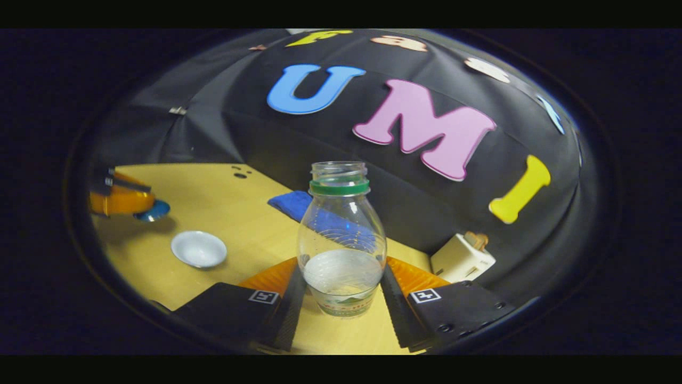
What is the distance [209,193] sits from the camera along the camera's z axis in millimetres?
350

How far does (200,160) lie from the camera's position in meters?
0.516

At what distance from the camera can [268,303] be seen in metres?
0.063

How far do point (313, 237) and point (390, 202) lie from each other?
472mm

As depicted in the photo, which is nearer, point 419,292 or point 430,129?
point 419,292

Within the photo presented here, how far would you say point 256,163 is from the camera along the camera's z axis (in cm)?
61.7

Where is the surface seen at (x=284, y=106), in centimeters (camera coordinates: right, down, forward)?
(-19.5, -34.2, 47.3)

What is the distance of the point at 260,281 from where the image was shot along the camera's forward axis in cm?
9.0

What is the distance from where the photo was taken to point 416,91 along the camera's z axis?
0.366 m

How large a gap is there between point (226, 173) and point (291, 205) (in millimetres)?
289

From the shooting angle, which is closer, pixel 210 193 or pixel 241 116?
pixel 210 193

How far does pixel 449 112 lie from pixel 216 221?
2.208ft

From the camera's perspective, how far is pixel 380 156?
48.6 cm

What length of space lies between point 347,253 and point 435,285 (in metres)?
0.062

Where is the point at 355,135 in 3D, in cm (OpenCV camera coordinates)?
(4.1, -20.8, 48.5)

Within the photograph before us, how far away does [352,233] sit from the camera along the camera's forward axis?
0.320 ft

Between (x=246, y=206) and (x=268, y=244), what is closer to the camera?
(x=268, y=244)
